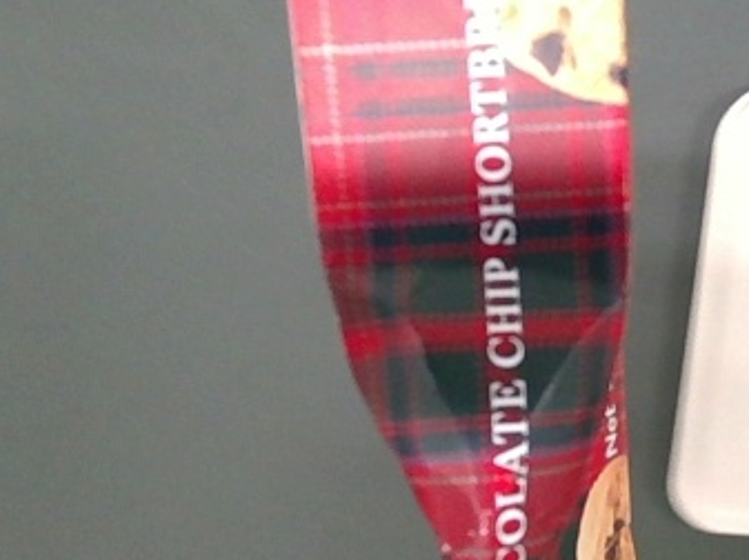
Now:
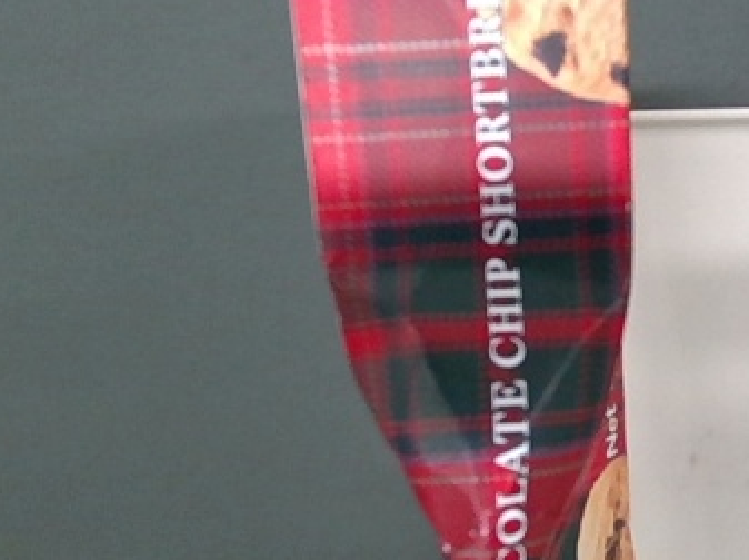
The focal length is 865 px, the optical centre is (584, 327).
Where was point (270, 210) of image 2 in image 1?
hidden
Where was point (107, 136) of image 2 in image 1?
hidden
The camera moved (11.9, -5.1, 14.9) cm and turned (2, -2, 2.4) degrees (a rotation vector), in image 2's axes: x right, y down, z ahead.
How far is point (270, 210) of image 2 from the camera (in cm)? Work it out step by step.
In image 1: hidden, so can't triangulate
Depth ≈ 30.3 cm
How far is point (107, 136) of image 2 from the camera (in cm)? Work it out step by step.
In image 1: hidden, so can't triangulate
Depth ≈ 29.5 cm
